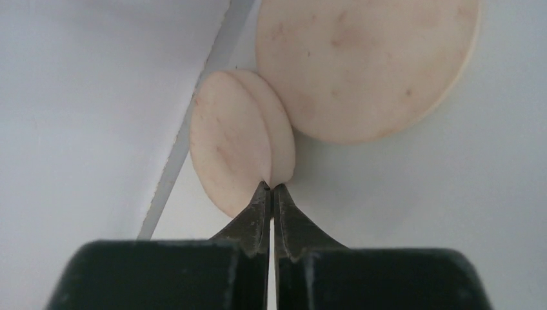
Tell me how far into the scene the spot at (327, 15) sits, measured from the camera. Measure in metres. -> 0.113
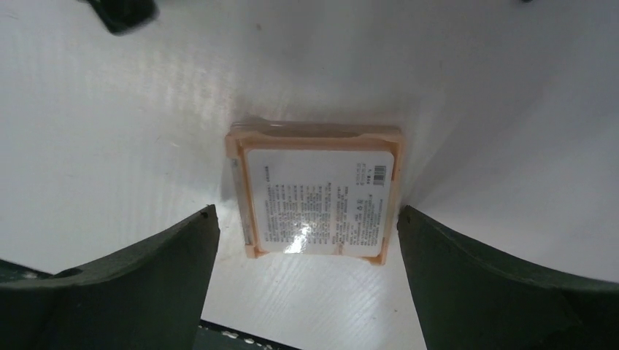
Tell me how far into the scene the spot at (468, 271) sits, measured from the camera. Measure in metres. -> 0.084
